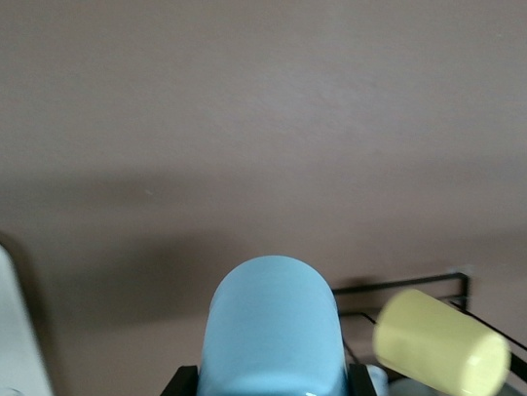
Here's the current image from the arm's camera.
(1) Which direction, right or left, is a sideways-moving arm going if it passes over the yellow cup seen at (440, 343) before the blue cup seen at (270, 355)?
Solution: left
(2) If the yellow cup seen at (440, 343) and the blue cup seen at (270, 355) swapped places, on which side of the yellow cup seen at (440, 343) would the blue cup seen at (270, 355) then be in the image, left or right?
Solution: right
